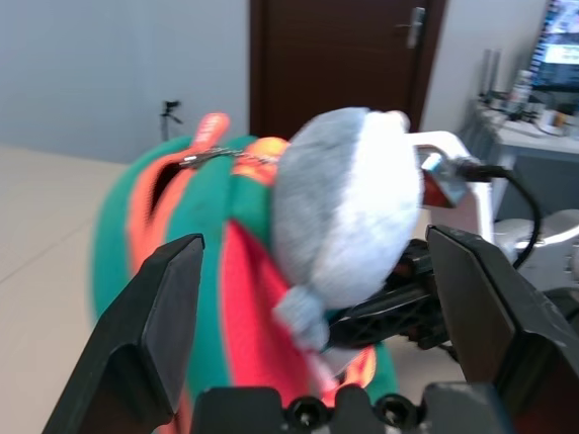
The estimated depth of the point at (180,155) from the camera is 8 inches.
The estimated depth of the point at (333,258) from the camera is 7 inches.
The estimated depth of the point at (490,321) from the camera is 3 inches.
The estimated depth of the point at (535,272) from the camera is 11 inches.
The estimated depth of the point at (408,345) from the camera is 18 inches.
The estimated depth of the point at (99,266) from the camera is 7 inches.
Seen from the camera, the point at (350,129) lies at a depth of 7 inches.
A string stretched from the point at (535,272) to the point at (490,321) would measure 9 inches.
